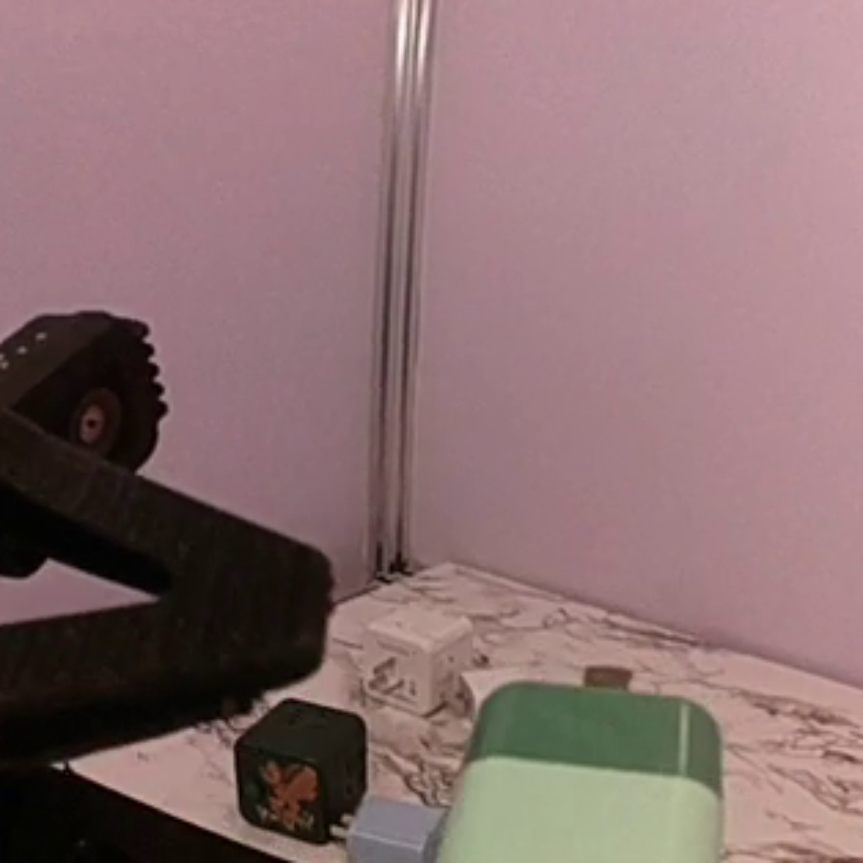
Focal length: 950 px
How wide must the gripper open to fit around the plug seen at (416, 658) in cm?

7.2cm

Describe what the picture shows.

A black robotic part reaches in from the left over a marbled table holding a dark cube, a white cube and a two-tone green object with a grey-blue end, in front of pinkish wall panels.

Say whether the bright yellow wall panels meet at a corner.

The wall panels do meet at a corner, but they are pinkish purple, not bright yellow.

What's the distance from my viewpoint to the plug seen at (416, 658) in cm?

62.6cm

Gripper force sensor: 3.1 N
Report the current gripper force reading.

The gripper force sensor reads 3.1 N.

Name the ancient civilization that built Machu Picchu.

The Inca

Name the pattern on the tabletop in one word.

Marbled

